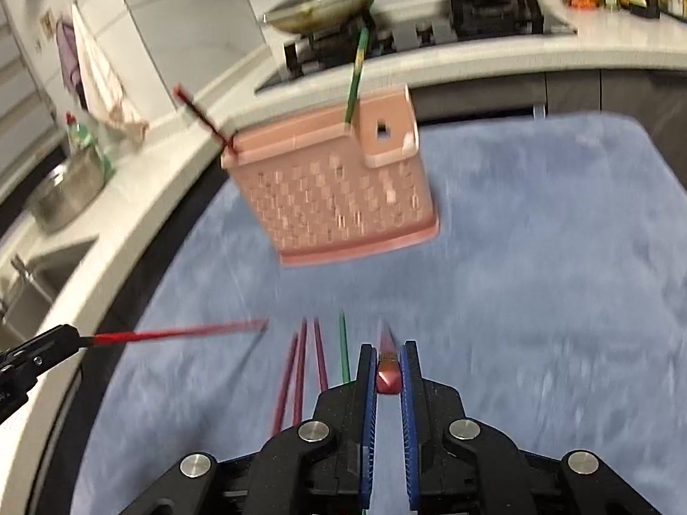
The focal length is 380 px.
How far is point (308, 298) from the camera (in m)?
0.389
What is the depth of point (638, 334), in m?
0.261
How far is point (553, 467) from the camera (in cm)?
6.6
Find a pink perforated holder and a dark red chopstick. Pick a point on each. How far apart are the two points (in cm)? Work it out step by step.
Pink perforated holder: pixel (330, 188), depth ~ 35.3 cm
Dark red chopstick: pixel (255, 325), depth ~ 38.2 cm
Difference in the image plane ~ 16.0 cm
Depth difference = 38.2 - 35.3 = 2.9 cm
Straight-line distance = sqrt(difference in the image plane**2 + depth difference**2) = sqrt(16.0**2 + 2.9**2) = 16.3 cm
